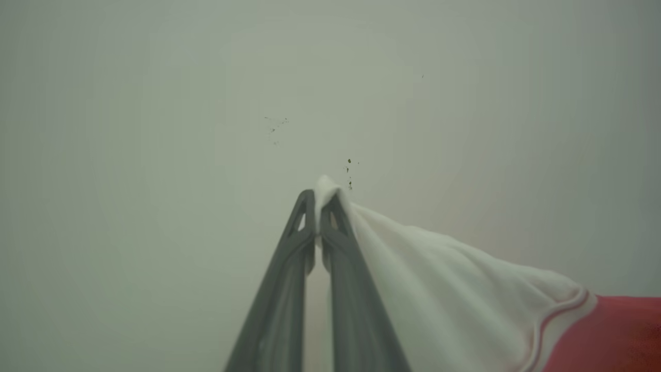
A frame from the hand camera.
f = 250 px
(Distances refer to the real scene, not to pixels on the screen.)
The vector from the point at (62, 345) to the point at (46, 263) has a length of 3.0 in.
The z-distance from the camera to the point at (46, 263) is 8.9 in.
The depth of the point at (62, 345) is 8.4 in.
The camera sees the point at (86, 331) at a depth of 8.8 in.
